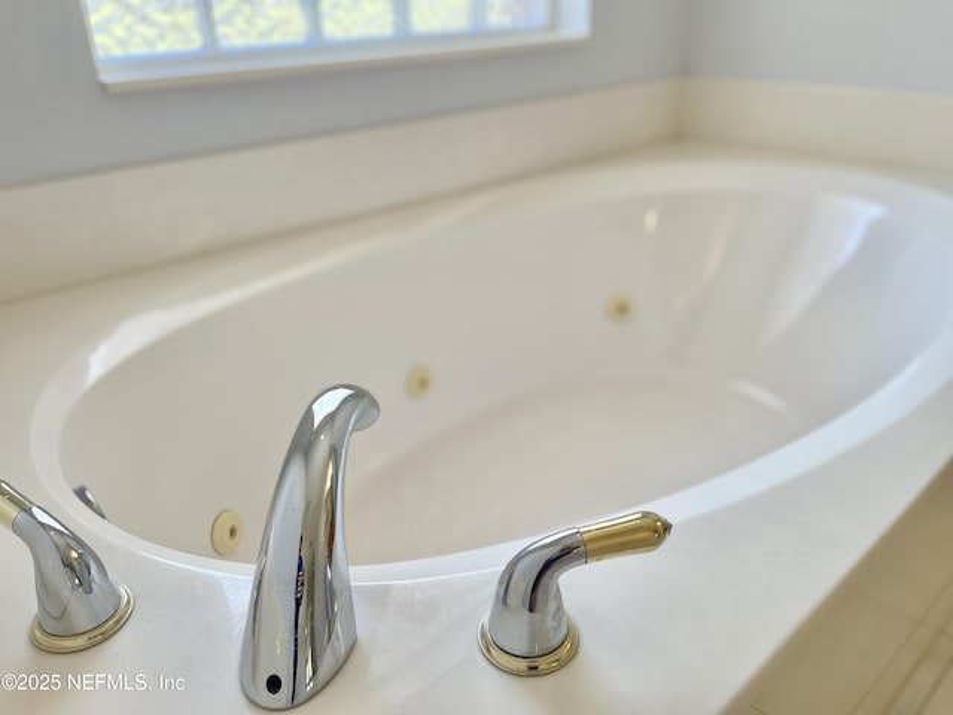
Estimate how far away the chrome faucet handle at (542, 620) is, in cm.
56.6
